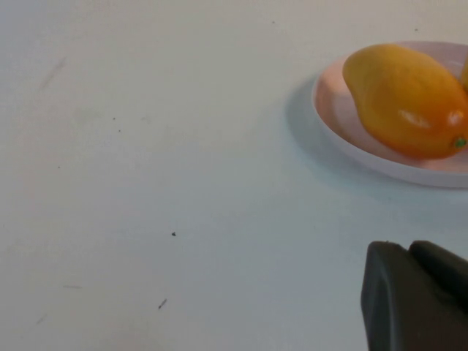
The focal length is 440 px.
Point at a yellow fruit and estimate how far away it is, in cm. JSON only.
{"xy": [412, 104], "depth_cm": 28.8}
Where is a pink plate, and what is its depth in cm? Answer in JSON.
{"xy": [332, 100], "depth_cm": 39.3}
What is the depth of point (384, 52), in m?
0.322
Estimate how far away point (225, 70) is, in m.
0.465
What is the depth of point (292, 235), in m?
0.287
